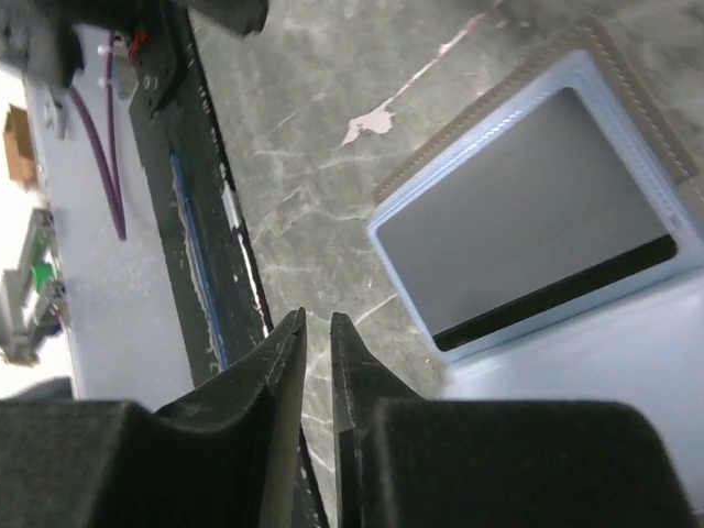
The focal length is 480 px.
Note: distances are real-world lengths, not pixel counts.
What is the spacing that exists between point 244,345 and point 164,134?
0.19 m

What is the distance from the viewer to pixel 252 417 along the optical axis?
0.07 meters

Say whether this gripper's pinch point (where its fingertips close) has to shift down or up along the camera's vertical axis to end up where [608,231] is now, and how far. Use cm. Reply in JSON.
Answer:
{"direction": "up", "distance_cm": 2.7}

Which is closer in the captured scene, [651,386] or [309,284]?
[651,386]

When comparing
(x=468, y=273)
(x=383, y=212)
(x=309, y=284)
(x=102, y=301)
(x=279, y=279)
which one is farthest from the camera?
(x=102, y=301)

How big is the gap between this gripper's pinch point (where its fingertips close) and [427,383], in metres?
0.08

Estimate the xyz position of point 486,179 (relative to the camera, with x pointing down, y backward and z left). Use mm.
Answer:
(-27, -153, -43)

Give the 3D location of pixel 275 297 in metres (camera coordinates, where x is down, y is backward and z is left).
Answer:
(0.020, -0.290, 0.047)

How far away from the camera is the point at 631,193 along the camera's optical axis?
0.418 ft

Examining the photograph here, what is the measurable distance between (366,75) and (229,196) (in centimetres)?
14.1

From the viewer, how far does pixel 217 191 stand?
33.6 cm

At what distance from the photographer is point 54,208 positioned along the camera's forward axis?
716 millimetres

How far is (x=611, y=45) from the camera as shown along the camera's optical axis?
5.79 inches

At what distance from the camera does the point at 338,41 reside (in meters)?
0.24

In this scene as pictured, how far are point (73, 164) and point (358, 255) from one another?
1.801 feet

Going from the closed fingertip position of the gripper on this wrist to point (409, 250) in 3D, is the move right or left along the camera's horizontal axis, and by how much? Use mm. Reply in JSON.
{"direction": "right", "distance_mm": 32}

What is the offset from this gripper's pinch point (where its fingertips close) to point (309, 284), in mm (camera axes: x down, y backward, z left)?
(-7, -117, 13)

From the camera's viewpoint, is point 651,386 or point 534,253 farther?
point 534,253

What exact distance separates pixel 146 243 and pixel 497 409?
447 mm

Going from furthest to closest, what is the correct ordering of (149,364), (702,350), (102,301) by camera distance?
(102,301) > (149,364) > (702,350)

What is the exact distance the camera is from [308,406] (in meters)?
0.14

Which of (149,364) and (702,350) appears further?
(149,364)

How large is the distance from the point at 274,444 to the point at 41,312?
0.83 metres

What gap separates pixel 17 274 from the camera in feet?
2.87

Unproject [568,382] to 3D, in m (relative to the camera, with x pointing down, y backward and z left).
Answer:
(0.035, -0.142, -0.063)

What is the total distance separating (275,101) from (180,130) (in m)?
0.13

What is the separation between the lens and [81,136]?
0.58 meters
